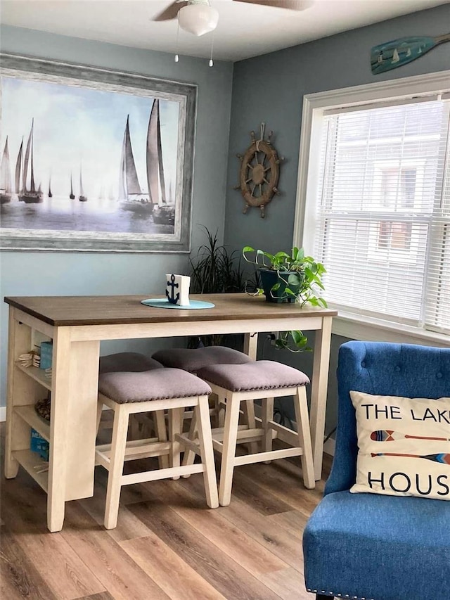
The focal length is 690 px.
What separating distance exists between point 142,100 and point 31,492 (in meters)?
2.58

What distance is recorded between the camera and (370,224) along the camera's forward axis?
3881 millimetres

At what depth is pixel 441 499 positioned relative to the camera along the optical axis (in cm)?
229

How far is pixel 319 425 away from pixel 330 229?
1.23 m

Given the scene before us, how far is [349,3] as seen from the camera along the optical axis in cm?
335

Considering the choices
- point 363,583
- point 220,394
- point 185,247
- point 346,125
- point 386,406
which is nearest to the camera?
point 363,583

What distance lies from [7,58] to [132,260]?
1444 mm

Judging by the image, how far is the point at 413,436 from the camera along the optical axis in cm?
237

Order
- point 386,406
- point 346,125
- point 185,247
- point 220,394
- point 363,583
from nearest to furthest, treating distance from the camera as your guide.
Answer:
point 363,583
point 386,406
point 220,394
point 346,125
point 185,247

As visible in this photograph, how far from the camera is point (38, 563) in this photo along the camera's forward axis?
8.41 feet

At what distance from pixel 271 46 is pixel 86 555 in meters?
3.14

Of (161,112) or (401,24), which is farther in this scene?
(161,112)

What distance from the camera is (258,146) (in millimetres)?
4551

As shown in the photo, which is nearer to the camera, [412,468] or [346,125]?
[412,468]

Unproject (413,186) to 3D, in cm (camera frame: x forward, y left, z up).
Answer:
(362, -99, 59)

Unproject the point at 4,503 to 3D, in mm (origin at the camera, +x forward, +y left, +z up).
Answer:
(3049, 973, -900)

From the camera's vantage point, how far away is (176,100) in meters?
4.62

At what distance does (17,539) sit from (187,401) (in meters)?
0.88

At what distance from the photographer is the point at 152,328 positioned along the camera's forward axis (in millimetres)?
2996

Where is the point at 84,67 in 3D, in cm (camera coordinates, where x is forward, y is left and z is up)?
(426, 87, 143)

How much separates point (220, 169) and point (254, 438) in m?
2.02

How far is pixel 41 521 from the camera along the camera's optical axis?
2.91m

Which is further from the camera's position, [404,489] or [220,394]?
[220,394]
